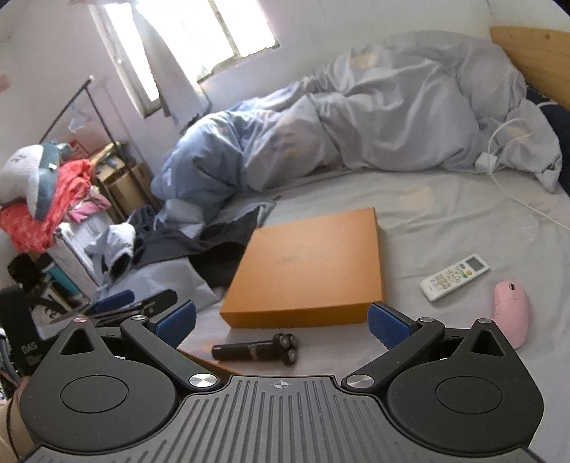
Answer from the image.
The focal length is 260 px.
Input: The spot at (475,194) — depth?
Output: 50.6 cm
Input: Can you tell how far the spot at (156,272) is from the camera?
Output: 59.2 cm
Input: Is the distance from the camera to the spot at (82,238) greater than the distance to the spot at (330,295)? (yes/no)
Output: yes
